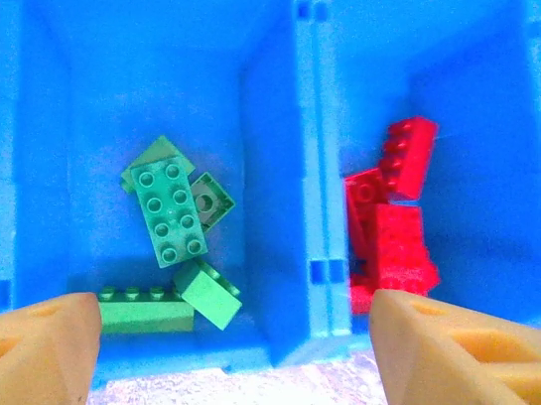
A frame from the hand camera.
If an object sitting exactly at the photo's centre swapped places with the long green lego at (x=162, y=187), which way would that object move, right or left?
left
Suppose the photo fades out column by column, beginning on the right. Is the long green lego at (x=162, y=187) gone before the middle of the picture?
no
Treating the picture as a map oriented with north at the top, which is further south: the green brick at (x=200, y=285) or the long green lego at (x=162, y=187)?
the green brick
